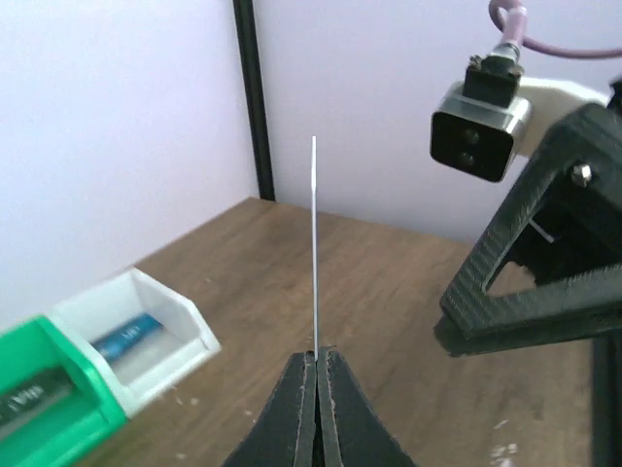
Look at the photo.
Of the two, the spot at (427, 260) and the spot at (215, 400), the one nearest the camera is the spot at (215, 400).
The distance from the camera to the spot at (453, 68) is 24 inches.
The distance between the camera and the spot at (322, 151) comes out to 33 inches.
The spot at (121, 59) lies at a distance from the spot at (271, 294) of about 18 inches.
Relative to the camera, the spot at (121, 59) sits at a depth of 24 inches.
For the spot at (117, 362) versus the spot at (271, 294), closer to the camera is the spot at (117, 362).
